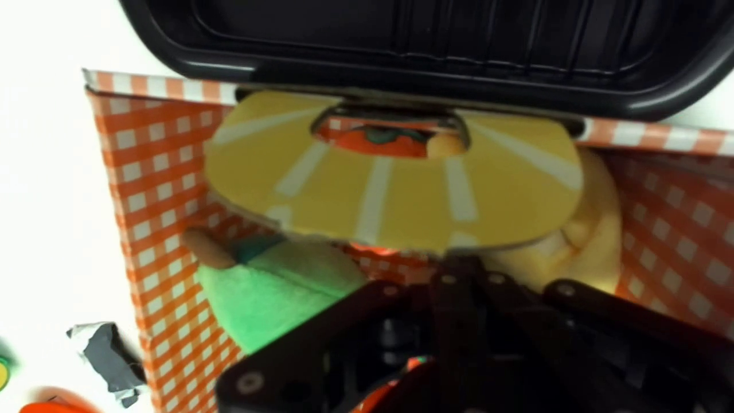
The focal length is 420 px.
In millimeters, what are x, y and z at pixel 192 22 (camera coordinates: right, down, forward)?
(-84, -88, 200)

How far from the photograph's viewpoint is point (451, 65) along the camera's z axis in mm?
181

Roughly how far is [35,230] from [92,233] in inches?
1.90

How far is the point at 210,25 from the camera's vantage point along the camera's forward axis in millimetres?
203

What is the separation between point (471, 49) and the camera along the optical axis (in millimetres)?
181

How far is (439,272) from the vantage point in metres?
0.13

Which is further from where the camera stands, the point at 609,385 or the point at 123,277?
the point at 123,277

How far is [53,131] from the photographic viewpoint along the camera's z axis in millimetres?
257

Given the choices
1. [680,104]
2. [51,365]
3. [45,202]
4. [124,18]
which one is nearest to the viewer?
[680,104]

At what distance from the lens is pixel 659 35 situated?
162mm

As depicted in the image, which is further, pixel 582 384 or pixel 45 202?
pixel 45 202

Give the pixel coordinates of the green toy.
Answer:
(281,292)

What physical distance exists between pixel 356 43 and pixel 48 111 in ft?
0.64

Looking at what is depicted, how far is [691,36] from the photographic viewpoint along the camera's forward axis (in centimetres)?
15.0

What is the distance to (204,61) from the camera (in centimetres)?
18.6

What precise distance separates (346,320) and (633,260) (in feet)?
0.49

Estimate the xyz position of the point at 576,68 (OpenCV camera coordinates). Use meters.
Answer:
(0.085, -0.058, 0.174)

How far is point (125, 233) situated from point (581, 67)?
19.6 centimetres
